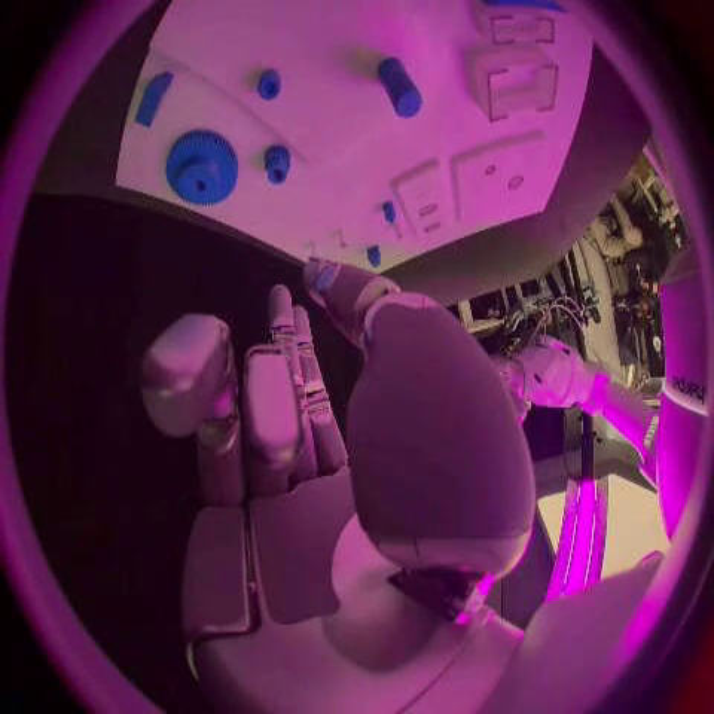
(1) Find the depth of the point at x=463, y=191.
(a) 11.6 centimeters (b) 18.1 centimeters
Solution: b
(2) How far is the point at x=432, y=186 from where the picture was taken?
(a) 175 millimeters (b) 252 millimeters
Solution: a
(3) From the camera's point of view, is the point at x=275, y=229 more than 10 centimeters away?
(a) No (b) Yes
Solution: b
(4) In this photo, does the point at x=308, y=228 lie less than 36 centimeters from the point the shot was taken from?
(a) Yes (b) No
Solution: a
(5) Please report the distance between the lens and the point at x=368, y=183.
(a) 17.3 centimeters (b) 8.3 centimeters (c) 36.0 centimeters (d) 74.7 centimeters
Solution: a
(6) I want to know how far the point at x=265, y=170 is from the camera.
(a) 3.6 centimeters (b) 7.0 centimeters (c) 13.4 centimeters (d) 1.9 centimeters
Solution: c
